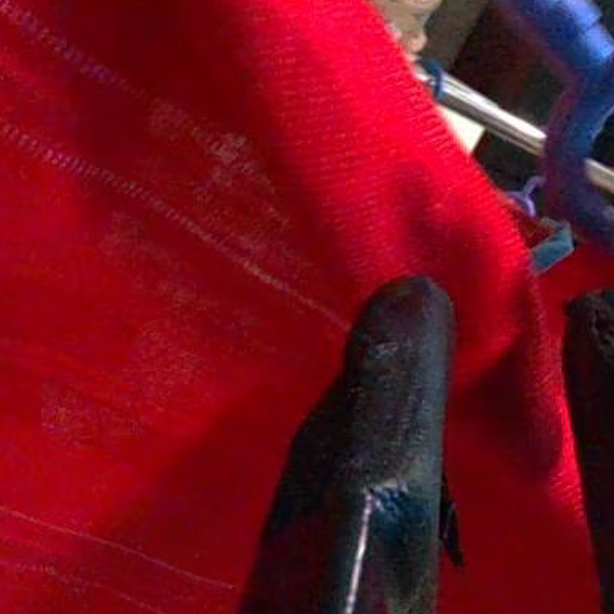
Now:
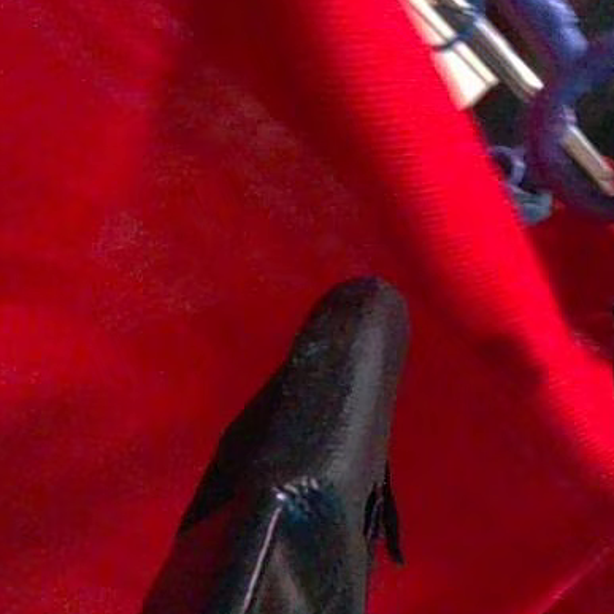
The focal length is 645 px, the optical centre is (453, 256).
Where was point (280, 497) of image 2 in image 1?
on the gripper
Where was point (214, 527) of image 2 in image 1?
on the gripper
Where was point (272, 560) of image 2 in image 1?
on the gripper
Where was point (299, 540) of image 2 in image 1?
on the gripper
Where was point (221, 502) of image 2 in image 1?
on the gripper
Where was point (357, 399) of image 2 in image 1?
on the gripper
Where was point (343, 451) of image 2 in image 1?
on the gripper
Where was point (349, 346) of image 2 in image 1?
on the gripper
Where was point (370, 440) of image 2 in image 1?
on the gripper
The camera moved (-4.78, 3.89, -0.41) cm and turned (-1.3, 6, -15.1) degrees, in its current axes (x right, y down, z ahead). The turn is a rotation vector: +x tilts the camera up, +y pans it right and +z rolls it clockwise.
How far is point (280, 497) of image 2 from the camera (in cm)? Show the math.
In image 1: it moves with the camera, so can't triangulate
Depth by eye ≈ 5.7 cm
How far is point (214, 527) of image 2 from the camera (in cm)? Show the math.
In image 1: it moves with the camera, so can't triangulate
Depth by eye ≈ 5.8 cm
